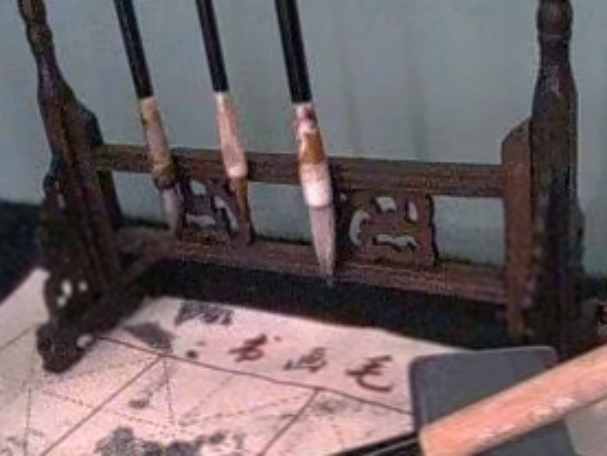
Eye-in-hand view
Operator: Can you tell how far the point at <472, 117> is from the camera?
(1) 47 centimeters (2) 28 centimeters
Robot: 1
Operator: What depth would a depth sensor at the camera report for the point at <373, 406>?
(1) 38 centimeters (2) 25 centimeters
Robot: 1
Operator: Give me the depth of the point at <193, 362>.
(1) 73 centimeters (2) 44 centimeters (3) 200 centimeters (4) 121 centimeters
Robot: 2
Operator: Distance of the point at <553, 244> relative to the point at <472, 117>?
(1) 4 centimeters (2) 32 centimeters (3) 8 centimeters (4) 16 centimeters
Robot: 4
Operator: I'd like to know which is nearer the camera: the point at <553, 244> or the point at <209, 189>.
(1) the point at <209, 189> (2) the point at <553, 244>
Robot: 2
